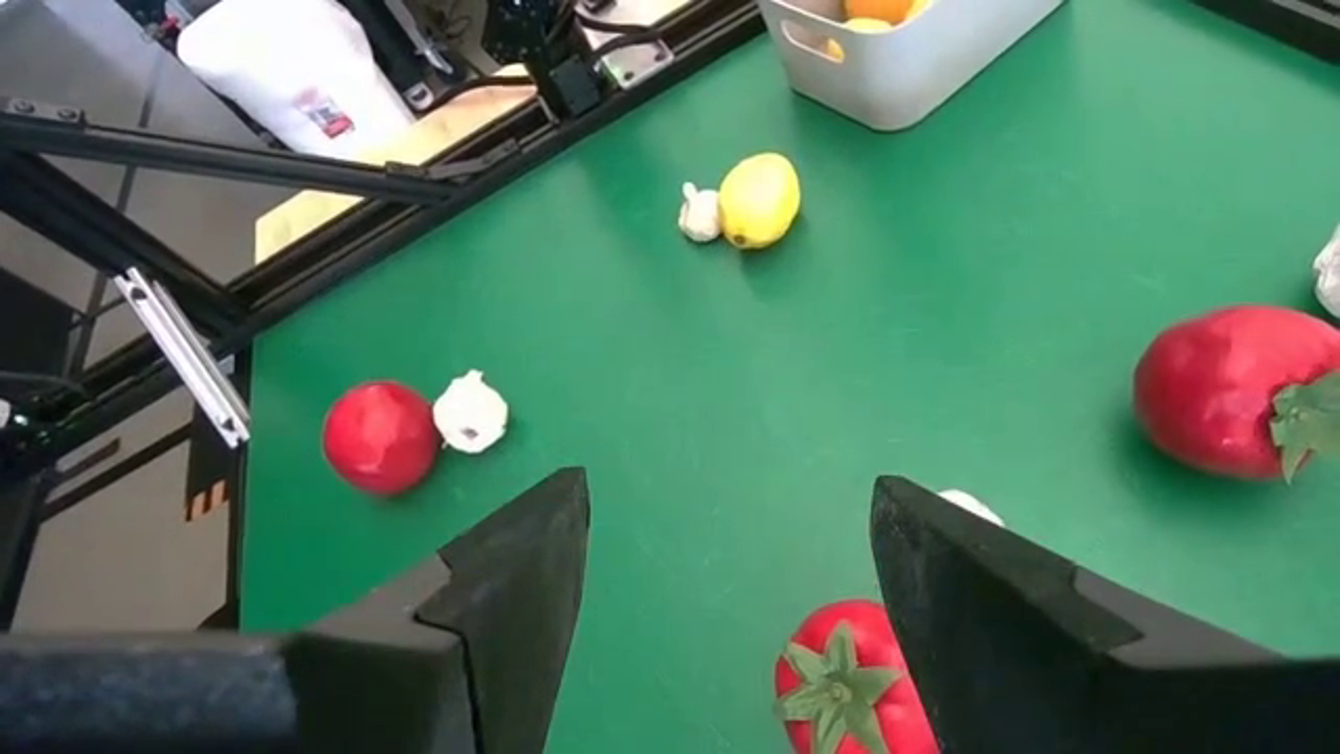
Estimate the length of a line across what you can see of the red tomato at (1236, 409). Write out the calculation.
Actual size ≈ 6.5 cm
Edge pixels: (1236, 306), (1236, 476)
Size in pixels = 476 - 306 = 170 px
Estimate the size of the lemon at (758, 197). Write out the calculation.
Actual size ≈ 5.7 cm
Edge pixels: (758, 156), (758, 248)
Size in pixels = 248 - 156 = 92 px
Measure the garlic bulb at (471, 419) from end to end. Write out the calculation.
Actual size ≈ 4.3 cm
Edge pixels: (446, 388), (491, 443)
Size in pixels = √((491 - 446)² + (443 - 388)²) = 71 px
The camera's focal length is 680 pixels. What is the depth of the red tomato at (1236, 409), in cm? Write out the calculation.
Distance = focal length × actual size / size in pixels = 680 × 6.5 / 170 = 26.0 cm
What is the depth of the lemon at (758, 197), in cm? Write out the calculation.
Distance = focal length × actual size / size in pixels = 680 × 5.7 / 92 = 42.1 cm
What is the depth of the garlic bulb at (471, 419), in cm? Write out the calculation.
Distance = focal length × actual size / size in pixels = 680 × 4.3 / 71 = 41.2 cm
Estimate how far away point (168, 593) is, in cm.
168.0
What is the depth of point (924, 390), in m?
0.352
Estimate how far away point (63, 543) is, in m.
1.941
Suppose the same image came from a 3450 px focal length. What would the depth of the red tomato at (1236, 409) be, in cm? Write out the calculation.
Distance = focal length × actual size / size in pixels = 3450 × 6.5 / 170 = 131.9 cm
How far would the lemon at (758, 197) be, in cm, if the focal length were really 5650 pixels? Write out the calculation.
Distance = focal length × actual size / size in pixels = 5650 × 5.7 / 92 = 350.1 cm
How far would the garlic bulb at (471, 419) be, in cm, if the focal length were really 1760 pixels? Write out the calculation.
Distance = focal length × actual size / size in pixels = 1760 × 4.3 / 71 = 106.6 cm
